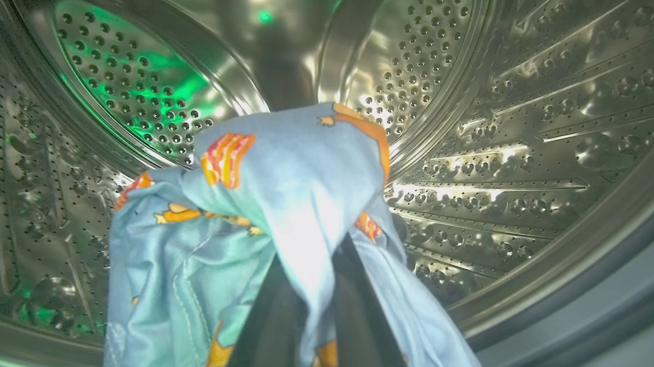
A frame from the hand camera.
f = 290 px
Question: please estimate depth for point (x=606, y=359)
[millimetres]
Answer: I'd estimate 100 mm.

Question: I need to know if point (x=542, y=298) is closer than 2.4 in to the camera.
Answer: no

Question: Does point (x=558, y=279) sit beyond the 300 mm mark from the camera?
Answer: no

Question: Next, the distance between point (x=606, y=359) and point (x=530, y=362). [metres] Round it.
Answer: Roughly 0.03 m.

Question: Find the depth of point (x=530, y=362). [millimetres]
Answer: 120 mm from the camera.

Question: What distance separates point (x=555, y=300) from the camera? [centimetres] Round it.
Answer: 13 cm.

